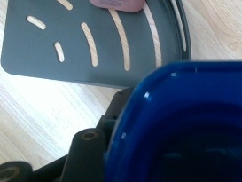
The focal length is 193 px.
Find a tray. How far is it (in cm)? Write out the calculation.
Location: (28, 47)
Edge pixels: (3, 39), (189, 39)
Size in pixels = 189 − 3 = 186 px
Physical size ≈ 21.9 cm
Distance from the camera = focal length × physical size ÷ size in pixels = 193 × 21.9 ÷ 186 = 22.7 cm
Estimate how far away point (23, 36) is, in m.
0.231
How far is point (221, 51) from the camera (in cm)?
25.1
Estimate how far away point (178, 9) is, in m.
0.214
